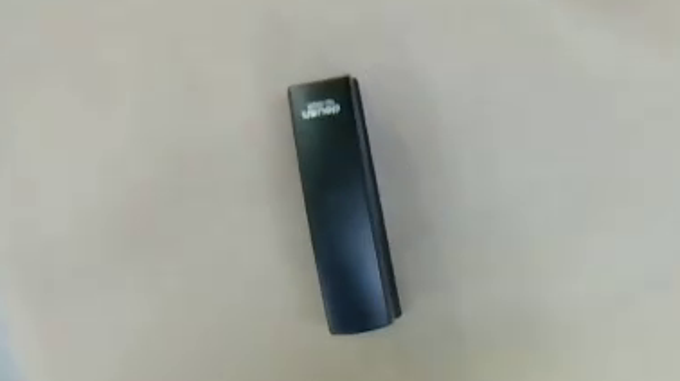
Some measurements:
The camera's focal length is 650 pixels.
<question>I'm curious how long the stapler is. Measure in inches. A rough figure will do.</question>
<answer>About 4 in</answer>
